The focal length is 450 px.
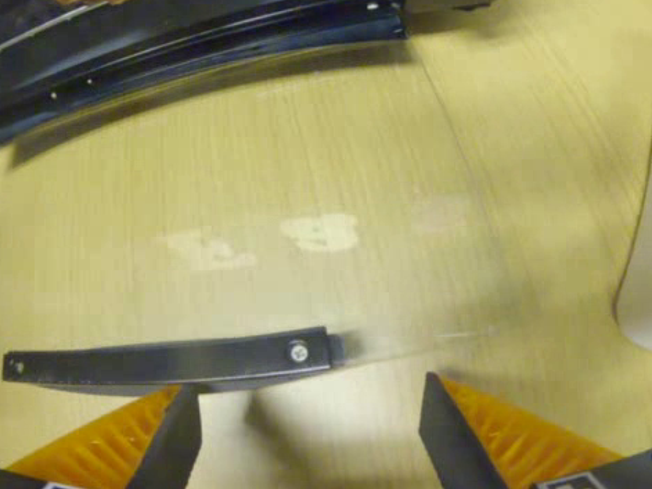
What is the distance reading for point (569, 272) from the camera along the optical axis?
16.4 cm

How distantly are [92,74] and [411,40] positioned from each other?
0.561ft

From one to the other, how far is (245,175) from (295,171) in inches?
0.91

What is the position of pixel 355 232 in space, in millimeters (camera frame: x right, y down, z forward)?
(12, -6, 183)

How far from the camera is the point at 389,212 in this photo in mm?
184

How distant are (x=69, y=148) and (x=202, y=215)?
0.104 metres

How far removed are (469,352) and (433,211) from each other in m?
0.066

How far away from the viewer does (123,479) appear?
0.273 feet

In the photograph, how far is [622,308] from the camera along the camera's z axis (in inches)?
5.85

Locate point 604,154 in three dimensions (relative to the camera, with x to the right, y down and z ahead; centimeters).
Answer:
(12.9, -4.5, 17.8)

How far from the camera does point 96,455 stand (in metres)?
0.092

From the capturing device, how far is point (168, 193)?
0.664 ft

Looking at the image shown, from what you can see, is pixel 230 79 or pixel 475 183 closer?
pixel 475 183

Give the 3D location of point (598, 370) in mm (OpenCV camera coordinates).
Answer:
(107, 59, 149)

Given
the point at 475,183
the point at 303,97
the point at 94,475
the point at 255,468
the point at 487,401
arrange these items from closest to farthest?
the point at 94,475 → the point at 487,401 → the point at 255,468 → the point at 475,183 → the point at 303,97

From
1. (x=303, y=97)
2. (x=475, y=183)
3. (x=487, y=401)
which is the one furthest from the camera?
(x=303, y=97)

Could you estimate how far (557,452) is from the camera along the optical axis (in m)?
0.090

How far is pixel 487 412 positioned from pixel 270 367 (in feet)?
0.239

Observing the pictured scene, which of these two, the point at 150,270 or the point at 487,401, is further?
the point at 150,270

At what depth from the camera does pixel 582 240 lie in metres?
0.167

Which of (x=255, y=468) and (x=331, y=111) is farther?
(x=331, y=111)

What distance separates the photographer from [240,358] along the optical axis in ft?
0.500

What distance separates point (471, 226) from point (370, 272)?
0.046m
